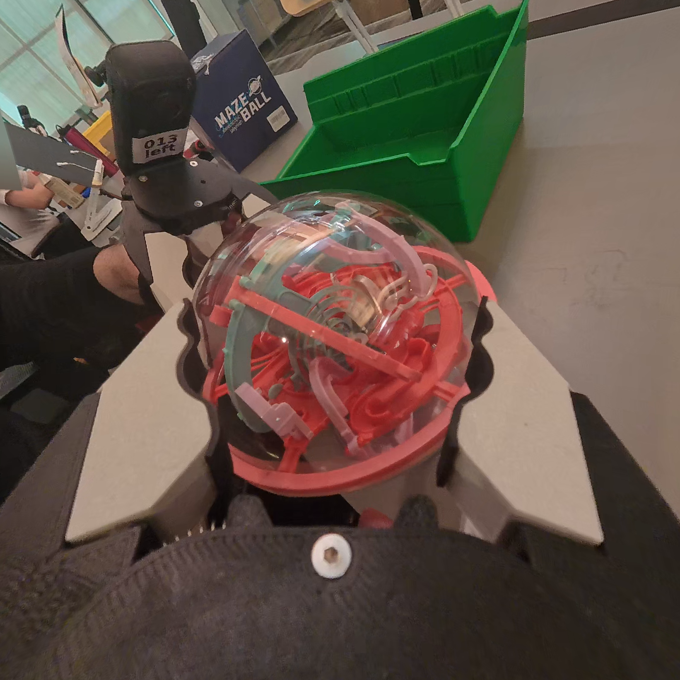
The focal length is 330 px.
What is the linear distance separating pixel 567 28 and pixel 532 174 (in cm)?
26.6

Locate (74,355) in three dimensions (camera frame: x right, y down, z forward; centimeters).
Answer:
(-31.8, 1.7, 39.5)

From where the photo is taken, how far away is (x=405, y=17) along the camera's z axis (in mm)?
2682

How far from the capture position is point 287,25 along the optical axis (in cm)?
451.8

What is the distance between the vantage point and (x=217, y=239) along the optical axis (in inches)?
10.67

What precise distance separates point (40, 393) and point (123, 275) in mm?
333

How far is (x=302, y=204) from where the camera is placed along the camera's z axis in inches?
6.32

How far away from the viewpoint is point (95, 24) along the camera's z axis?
12.033 ft

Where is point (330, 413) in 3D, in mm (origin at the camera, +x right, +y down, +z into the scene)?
(-4, 27, 127)

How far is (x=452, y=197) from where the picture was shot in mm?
257

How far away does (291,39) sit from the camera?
4.236 metres

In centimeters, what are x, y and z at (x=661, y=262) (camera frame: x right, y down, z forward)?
(20.9, -5.1, 21.9)

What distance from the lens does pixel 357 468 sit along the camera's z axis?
127 millimetres

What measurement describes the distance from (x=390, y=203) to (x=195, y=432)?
0.448 feet

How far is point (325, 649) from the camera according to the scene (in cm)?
4.3

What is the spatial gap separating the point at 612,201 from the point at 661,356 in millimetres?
135

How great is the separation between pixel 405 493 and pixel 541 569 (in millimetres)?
181

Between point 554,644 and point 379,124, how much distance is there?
0.512 metres
